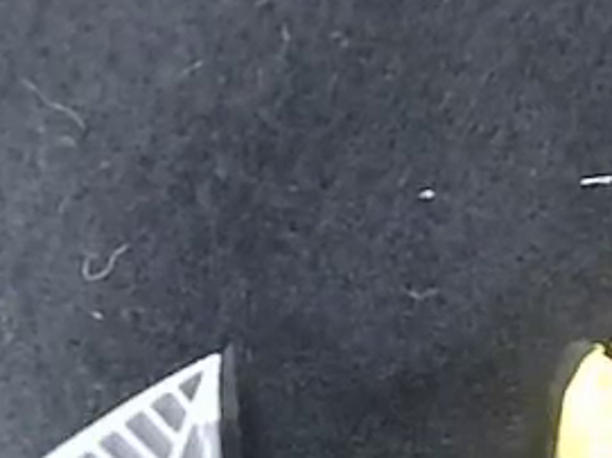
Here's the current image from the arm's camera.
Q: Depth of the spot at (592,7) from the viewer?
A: About 12.1 cm.
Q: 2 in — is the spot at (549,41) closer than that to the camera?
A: no
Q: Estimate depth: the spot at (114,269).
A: I'd estimate 12.2 cm.
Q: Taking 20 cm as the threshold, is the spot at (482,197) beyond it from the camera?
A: no
